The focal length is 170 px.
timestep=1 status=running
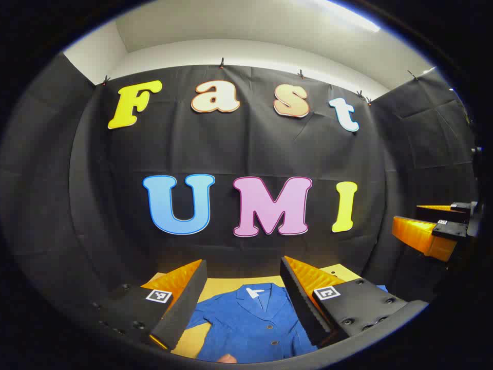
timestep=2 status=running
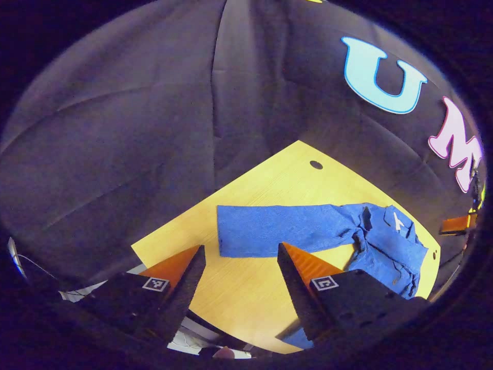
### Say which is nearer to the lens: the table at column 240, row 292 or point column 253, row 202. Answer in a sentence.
I'd say the table at column 240, row 292.

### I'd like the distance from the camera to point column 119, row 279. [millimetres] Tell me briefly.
About 60 mm from the camera.

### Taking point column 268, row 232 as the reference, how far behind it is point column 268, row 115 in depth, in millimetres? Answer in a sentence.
That's about 333 mm.

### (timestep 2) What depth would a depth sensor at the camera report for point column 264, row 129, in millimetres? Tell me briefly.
Looks like 736 mm.

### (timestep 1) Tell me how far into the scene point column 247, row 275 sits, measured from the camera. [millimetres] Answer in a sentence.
I'd say 745 mm.

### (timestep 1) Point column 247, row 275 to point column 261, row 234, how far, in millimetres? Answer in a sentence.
It comes to 286 mm.

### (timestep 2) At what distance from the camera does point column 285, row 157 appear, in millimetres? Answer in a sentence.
I'd estimate 579 mm.

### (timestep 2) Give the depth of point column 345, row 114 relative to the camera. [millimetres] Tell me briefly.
Approximately 465 mm.

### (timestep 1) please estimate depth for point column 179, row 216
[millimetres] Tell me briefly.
Maybe 682 mm.

